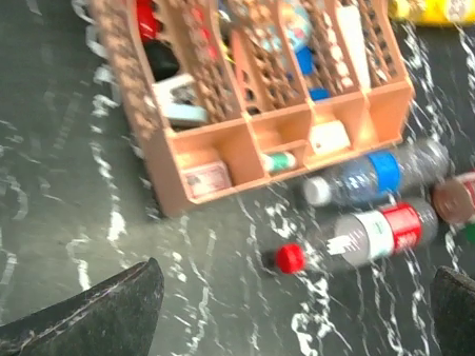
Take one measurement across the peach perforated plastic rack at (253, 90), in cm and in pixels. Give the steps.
Actual size ~ 34.2 cm
Edge pixels: (117, 84), (403, 64)
Apparent size = sqrt((403 - 117)**2 + (84 - 64)**2) = 287 px
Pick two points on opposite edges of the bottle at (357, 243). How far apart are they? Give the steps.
Actual size ~ 6.2 cm
Edge pixels: (347, 214), (364, 264)
Apparent size = sqrt((364 - 347)**2 + (264 - 214)**2) = 53 px
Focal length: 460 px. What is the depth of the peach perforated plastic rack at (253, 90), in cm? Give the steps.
Distance = focal length * actual size / apparent size = 460 * 34.2 / 287 = 54.8 cm
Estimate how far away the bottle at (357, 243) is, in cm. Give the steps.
Distance = focal length * actual size / apparent size = 460 * 6.2 / 53 = 53.8 cm
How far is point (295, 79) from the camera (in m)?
0.507
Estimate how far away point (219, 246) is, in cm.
50.3
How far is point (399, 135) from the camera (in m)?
0.615
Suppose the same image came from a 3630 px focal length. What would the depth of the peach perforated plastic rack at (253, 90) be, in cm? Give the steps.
Distance = focal length * actual size / apparent size = 3630 * 34.2 / 287 = 432.6 cm
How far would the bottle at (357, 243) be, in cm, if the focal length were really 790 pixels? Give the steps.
Distance = focal length * actual size / apparent size = 790 * 6.2 / 53 = 92.4 cm
